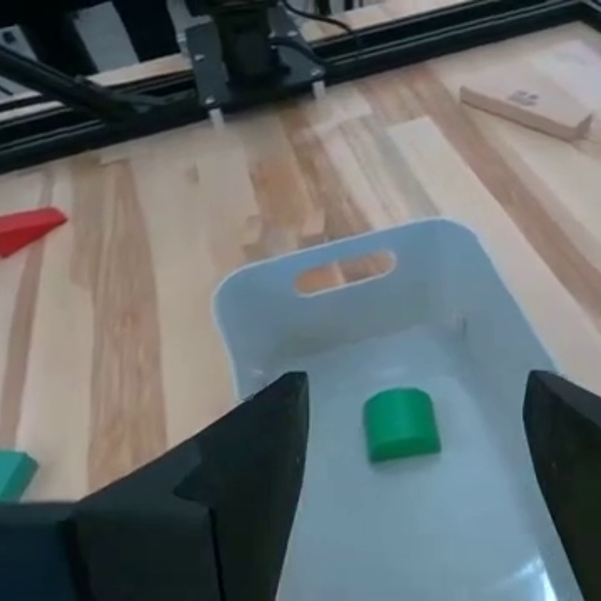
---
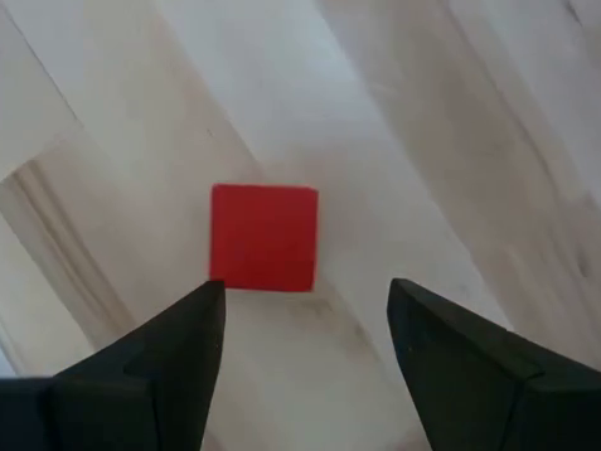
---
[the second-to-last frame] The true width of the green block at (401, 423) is 3.6 cm.
